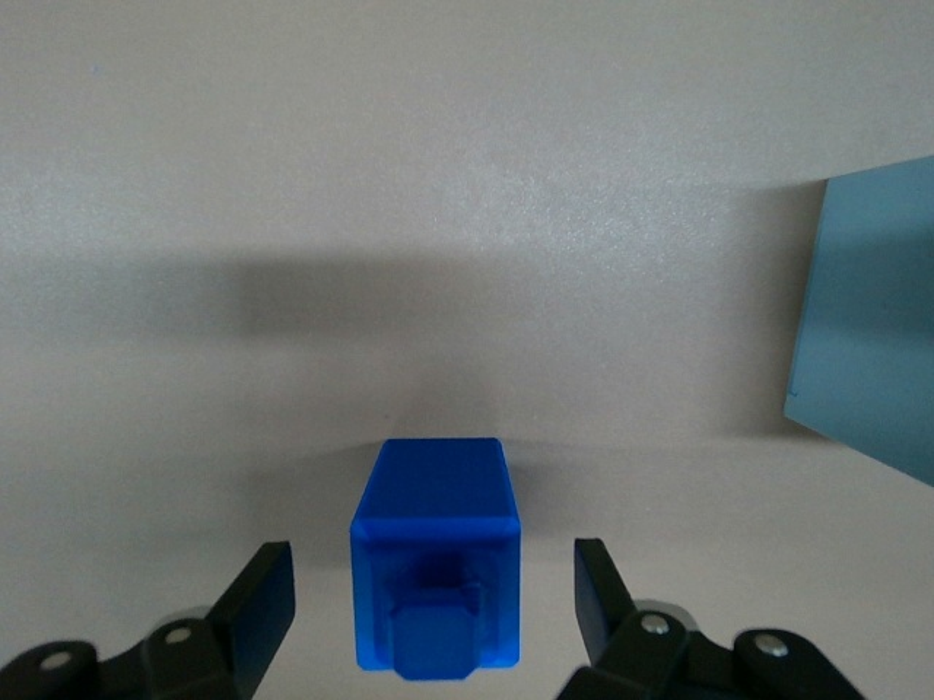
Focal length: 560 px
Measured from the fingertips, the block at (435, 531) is 0.4 inches away.
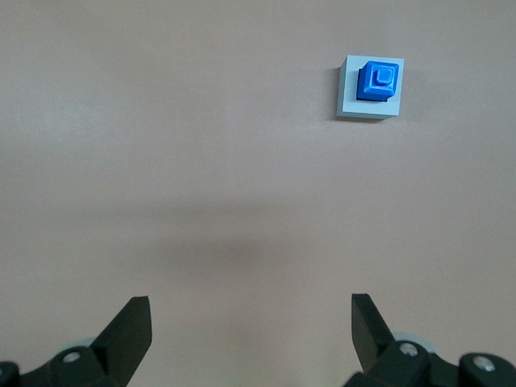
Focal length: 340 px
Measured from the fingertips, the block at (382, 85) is 16.9 inches away.
